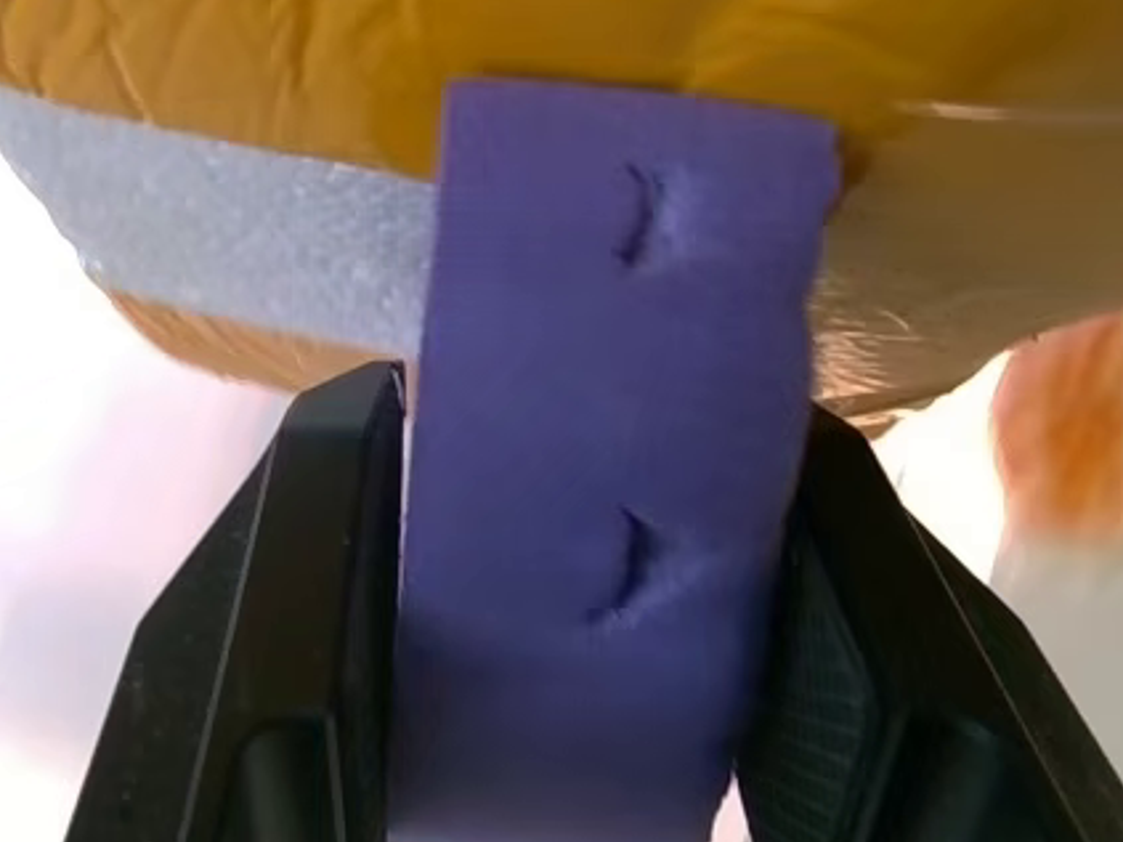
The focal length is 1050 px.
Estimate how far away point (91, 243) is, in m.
0.111
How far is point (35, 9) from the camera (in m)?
0.077
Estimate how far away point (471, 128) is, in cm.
6.5
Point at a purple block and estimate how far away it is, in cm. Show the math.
Position in the image: (614, 375)
Opposite edges: (411, 458), (786, 500)
Apparent span = √((786 − 411)² + (500 − 458)²) = 377 px
Actual span ≈ 2.4 cm
Distance from the camera = focal length × actual span / apparent span = 1050 × 2.4 / 377 = 6.7 cm
